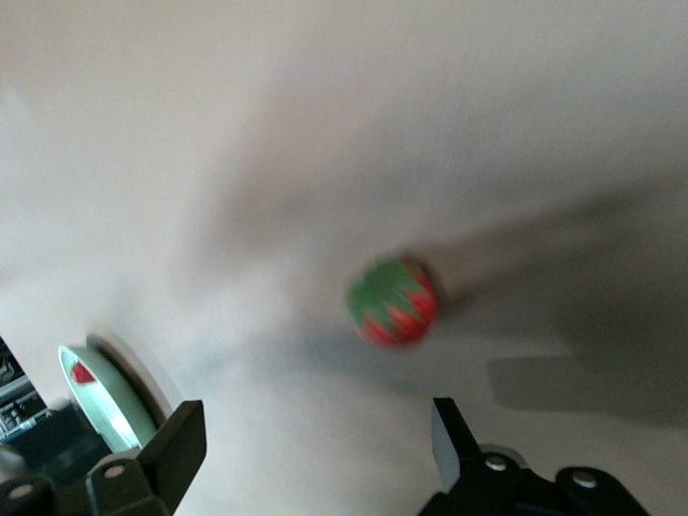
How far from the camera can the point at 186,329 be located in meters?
0.296

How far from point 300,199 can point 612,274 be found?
113 millimetres

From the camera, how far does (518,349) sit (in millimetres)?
139

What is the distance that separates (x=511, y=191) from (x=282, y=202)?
0.096m

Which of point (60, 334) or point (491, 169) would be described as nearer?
point (491, 169)

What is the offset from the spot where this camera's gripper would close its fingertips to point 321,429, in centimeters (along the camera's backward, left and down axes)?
(-7.5, 0.3, 3.8)

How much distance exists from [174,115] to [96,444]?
0.514 meters

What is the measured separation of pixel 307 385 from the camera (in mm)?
228

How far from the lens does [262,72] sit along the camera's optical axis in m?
0.156

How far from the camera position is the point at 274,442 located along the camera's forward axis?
0.285m

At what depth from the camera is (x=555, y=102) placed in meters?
0.103

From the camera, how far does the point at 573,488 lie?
9.5 centimetres

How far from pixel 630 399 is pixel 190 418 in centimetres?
13.8

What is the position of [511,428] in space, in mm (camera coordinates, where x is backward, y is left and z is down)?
(-154, -61, 63)

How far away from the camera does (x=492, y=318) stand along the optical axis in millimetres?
140

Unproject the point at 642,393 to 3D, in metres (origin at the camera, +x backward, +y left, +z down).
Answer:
(-0.120, -0.086, 0.039)

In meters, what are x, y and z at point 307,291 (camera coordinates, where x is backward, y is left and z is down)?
(-0.194, 0.018, 0.015)

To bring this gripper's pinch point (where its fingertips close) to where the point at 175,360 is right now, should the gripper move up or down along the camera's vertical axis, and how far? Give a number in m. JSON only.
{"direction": "down", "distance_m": 0.022}

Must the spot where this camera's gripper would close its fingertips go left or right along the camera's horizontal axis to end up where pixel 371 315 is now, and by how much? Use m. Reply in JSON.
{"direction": "right", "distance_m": 0.020}

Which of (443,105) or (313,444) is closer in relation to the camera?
(443,105)

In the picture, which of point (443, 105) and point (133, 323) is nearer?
point (443, 105)

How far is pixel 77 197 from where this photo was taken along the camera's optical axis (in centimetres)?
31.8

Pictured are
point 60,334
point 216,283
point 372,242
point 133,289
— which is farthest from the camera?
point 60,334

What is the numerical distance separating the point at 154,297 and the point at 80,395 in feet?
0.962

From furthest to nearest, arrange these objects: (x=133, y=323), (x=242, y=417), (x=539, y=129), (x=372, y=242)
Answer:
1. (x=133, y=323)
2. (x=242, y=417)
3. (x=372, y=242)
4. (x=539, y=129)

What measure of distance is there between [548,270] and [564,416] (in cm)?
5.4

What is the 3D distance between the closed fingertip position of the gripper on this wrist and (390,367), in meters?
0.037
